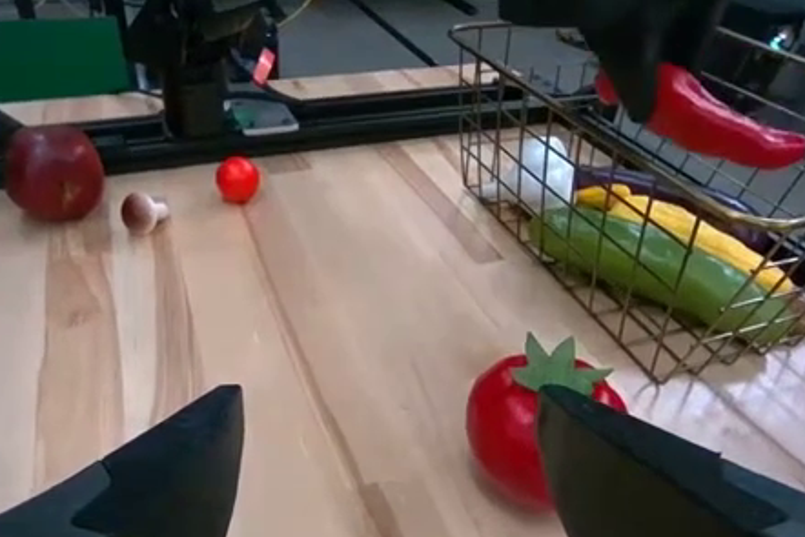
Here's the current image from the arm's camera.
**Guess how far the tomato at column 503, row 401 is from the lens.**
The tomato at column 503, row 401 sits about 24.7 cm away.

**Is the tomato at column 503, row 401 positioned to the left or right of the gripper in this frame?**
I'm going with right.

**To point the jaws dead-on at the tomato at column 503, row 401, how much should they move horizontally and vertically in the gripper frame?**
You'd move 5.4 cm to the right and 6.5 cm down.

